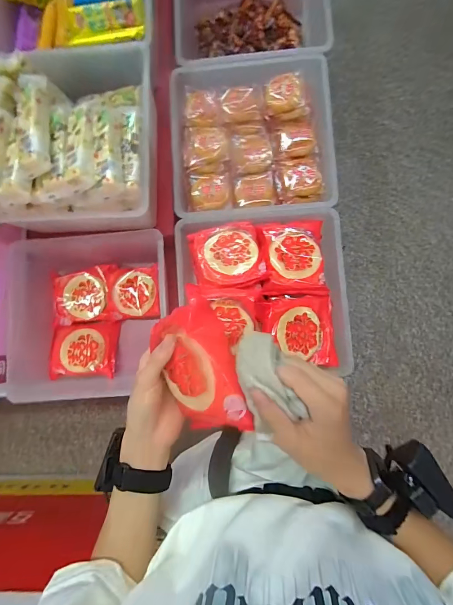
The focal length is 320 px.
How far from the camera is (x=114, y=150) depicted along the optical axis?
49.0 centimetres

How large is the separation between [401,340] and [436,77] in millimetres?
1220

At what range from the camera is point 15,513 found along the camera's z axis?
1067 millimetres

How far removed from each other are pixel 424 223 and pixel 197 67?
49.05 inches

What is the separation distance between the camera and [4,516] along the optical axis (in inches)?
41.73

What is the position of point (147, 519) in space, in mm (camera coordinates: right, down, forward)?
(-90, 246, 368)

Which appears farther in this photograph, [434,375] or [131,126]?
[434,375]

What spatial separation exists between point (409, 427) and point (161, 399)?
1385 mm

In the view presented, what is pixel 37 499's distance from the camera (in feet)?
3.639

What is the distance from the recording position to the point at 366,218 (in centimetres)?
146.3

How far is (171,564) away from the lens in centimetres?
32.6

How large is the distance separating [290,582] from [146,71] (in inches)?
27.36

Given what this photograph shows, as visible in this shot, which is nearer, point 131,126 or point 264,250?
point 131,126

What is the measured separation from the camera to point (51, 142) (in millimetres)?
496

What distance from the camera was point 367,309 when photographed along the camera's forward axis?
1432 mm

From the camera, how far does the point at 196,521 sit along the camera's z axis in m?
0.347

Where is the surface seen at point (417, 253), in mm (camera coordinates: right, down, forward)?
(856, -220, 1453)

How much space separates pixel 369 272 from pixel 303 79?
3.252 ft

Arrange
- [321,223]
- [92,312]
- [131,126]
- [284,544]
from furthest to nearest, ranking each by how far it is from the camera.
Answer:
[92,312], [321,223], [131,126], [284,544]

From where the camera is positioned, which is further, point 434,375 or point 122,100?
point 434,375

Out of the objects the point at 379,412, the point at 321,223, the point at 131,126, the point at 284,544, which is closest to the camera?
the point at 284,544

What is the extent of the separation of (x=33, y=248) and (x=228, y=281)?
426 mm

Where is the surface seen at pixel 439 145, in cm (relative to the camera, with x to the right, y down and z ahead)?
(98.5, -72.7, 150.3)
